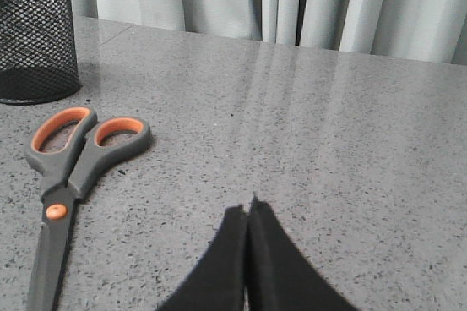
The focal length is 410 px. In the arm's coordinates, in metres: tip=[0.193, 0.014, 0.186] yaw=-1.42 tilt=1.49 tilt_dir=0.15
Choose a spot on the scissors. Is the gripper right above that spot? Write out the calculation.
Scissors: pixel (71, 170)
Spot straight below the gripper: below the image
Gap right in the image ≈ -0.106 m
Gap up in the image ≈ 0.127 m
Image right, in the arm's axes = (cos(yaw), sin(yaw)) = (cos(-1.42), sin(-1.42)) = (0.150, -0.989)
Image up, in the arm's axes = (-sin(yaw), cos(yaw)) = (0.989, 0.150)
Move = gap right · image right + gap up · image up = -0.106 · (0.150, -0.989) + 0.127 · (0.989, 0.150) = (0.110, 0.124) m
Goal = tip + move = (0.193, 0.014) + (0.110, 0.124) = (0.303, 0.138) m
Distance to move = √(0.110² + 0.124²) = 0.166 m
Lined up (within 0.02 m)? 0.166 ≥ 0.02, so no
